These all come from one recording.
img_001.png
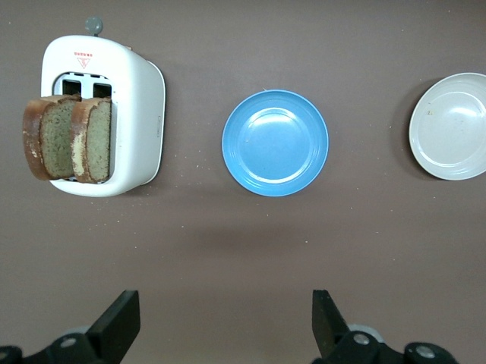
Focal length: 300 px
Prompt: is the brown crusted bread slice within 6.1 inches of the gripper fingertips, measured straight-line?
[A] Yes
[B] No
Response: [B]

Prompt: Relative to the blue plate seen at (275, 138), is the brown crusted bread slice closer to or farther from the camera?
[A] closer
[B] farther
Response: [A]

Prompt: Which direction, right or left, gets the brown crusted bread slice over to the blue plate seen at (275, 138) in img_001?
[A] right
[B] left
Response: [A]

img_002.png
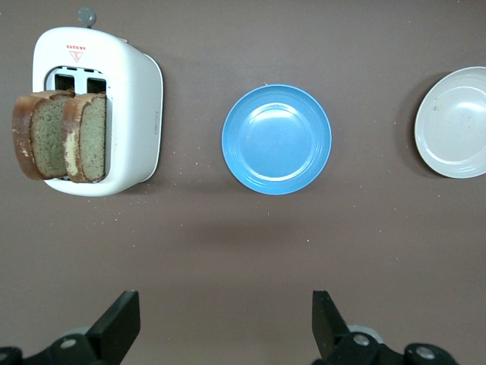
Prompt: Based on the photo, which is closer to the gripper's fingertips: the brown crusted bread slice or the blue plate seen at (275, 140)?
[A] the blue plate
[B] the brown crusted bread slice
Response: [B]

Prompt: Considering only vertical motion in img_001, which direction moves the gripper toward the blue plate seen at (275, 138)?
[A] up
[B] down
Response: [A]

